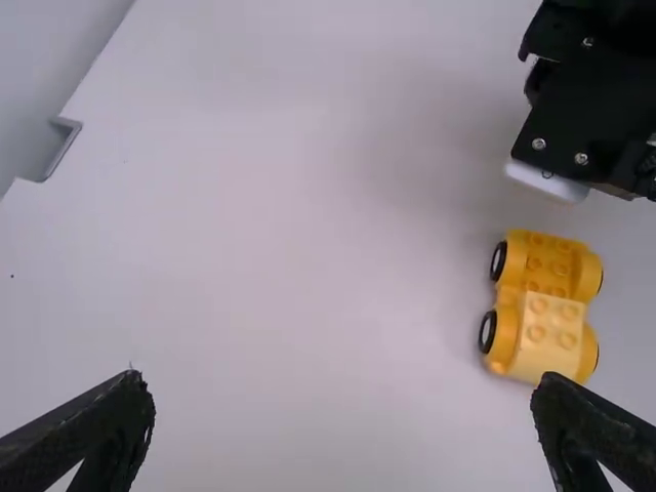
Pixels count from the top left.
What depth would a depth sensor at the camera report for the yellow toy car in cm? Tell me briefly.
Close to 22.2 cm.
